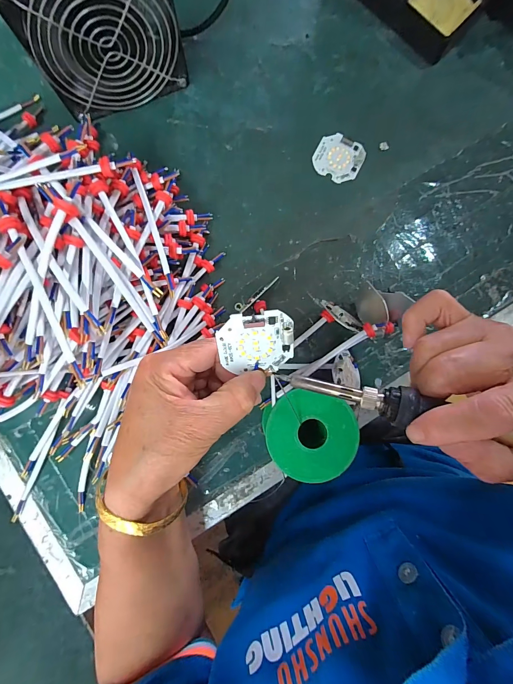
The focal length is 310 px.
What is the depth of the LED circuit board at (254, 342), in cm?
19.3
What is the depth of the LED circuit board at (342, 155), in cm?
31.4
